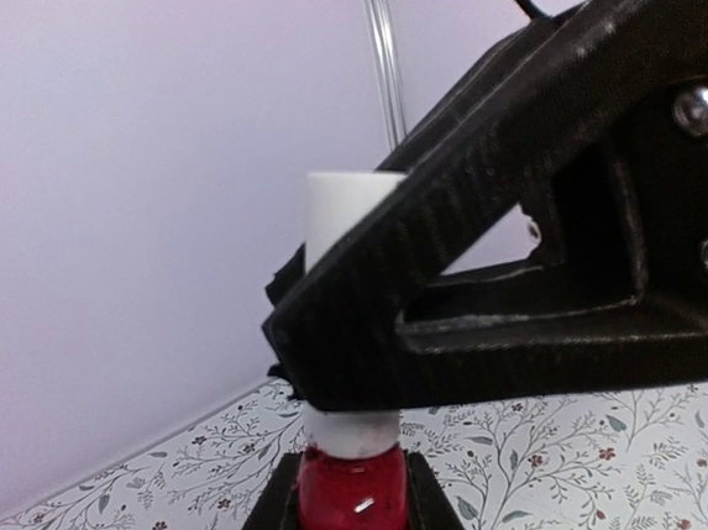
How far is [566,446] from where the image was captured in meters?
0.371

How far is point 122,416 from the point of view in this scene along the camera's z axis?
0.469 m

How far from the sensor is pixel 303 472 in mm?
69

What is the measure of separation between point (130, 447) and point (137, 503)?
116mm

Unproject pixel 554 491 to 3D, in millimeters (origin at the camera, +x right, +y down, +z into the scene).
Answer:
(184, 209, 321)

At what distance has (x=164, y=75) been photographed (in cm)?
47.0

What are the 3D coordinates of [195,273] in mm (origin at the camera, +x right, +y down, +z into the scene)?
(-210, 12, 535)

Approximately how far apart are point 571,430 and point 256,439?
0.364 meters

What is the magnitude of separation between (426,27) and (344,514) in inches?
30.78

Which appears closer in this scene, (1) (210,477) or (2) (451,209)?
(2) (451,209)

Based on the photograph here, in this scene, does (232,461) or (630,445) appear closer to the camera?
(630,445)

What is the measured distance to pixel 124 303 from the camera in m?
0.467

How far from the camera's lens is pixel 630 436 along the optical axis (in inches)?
13.88

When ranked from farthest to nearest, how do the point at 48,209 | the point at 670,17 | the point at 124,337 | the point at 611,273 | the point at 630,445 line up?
the point at 124,337 → the point at 48,209 → the point at 630,445 → the point at 611,273 → the point at 670,17

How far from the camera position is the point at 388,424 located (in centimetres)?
6.7

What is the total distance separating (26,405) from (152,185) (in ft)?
1.044

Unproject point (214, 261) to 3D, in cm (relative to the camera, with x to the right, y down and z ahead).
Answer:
(-19.0, -0.5, 55.4)

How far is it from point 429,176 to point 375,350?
2.3 cm

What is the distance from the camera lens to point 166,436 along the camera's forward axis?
0.500 meters

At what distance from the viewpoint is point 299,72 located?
2.033 feet

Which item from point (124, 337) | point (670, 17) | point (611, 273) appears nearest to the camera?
point (670, 17)

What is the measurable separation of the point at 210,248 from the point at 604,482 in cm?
53.9

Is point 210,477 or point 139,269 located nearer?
point 210,477
